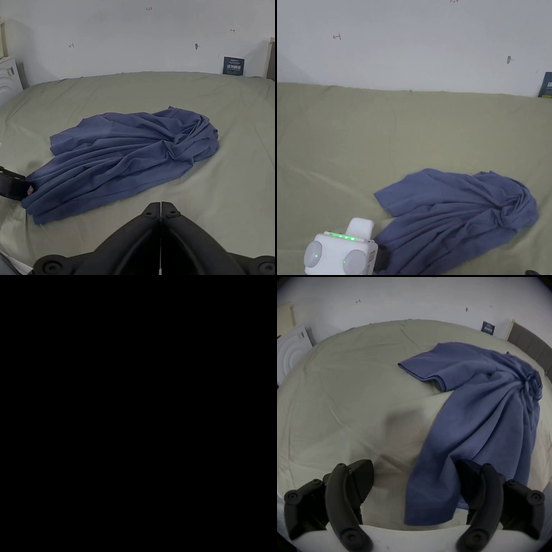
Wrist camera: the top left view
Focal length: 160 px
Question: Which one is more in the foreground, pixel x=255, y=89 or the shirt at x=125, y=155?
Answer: shirt at x=125, y=155

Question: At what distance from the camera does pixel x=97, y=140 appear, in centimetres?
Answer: 38.0

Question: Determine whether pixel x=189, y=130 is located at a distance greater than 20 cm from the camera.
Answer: Yes

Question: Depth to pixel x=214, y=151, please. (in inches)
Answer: 12.8

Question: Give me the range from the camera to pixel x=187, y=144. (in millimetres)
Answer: 320

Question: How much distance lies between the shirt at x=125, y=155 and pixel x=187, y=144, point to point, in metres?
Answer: 0.135

